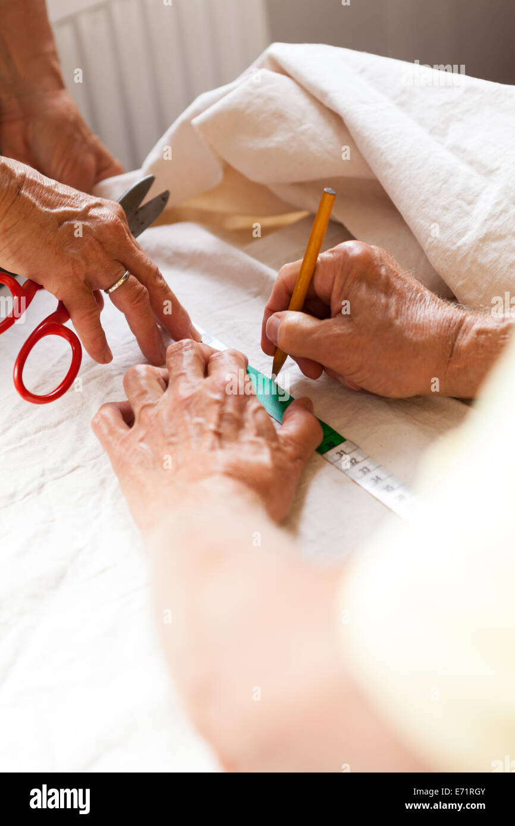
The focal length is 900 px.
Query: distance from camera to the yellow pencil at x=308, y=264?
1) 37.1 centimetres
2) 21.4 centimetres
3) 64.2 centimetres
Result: 3
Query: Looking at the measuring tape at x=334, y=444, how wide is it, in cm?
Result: 1.9 centimetres
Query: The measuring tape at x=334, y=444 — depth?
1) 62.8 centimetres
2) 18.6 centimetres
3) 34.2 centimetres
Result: 1
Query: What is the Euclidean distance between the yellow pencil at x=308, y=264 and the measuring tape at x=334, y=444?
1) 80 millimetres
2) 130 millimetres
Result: 2
